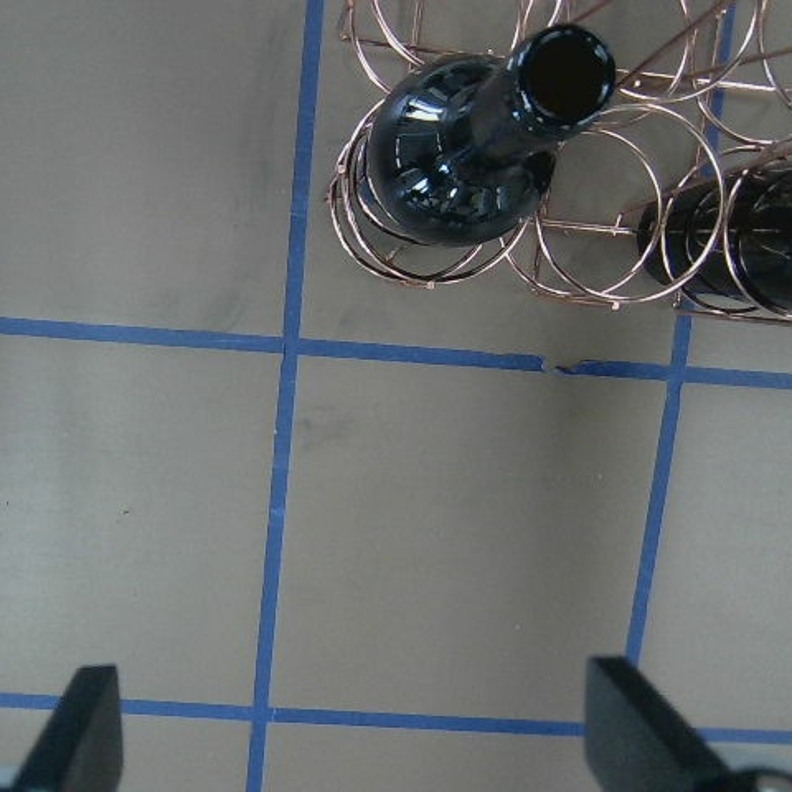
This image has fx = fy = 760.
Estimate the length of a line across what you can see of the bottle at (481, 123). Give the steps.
Physical size ≈ 6.4 cm
Opposite edges: (409, 75), (552, 170)
Apparent size = √((552 − 409)² + (170 − 75)²) = 172 px
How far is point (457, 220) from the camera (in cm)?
28.6
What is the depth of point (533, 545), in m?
0.480
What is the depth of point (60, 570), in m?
0.475
